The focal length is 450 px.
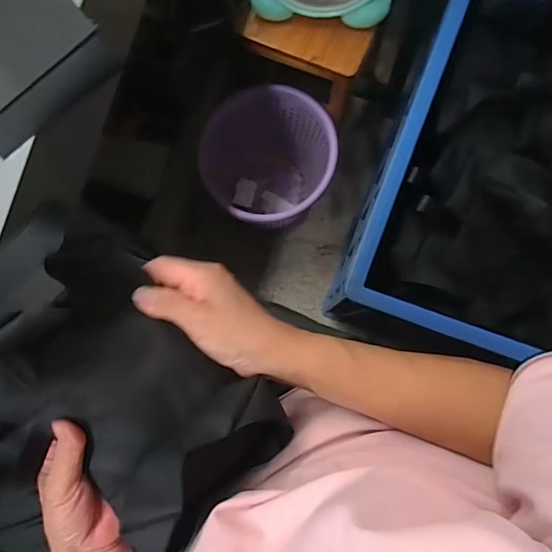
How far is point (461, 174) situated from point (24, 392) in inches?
25.21

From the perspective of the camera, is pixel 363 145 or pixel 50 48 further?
pixel 363 145

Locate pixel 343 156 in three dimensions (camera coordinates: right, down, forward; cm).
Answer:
(16.3, -30.2, 117.8)

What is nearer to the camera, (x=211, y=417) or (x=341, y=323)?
(x=211, y=417)

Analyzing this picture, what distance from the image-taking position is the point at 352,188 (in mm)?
1195

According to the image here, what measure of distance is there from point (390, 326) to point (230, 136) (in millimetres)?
580

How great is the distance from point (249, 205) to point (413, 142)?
0.534 meters

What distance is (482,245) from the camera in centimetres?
69.9

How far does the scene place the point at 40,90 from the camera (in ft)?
1.389

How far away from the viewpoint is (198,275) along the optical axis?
341 mm

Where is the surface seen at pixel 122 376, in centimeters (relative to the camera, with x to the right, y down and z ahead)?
(-11.1, 7.2, 30.9)

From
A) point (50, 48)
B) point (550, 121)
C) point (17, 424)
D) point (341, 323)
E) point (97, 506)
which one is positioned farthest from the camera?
point (341, 323)

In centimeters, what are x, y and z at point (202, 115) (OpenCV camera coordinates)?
(-15.7, -33.3, 93.6)

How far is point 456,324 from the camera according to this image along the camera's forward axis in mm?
627

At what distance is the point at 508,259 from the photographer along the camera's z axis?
70.7 cm

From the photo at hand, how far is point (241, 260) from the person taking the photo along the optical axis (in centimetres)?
110.5

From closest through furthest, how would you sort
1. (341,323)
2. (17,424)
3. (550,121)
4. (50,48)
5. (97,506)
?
(17,424)
(97,506)
(50,48)
(550,121)
(341,323)

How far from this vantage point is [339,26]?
0.775 m

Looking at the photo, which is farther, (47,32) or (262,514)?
(47,32)

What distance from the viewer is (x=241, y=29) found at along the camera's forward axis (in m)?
0.782

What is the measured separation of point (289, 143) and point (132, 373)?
921mm

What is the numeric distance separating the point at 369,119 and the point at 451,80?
1.452 feet

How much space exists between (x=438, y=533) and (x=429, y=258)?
1.783ft
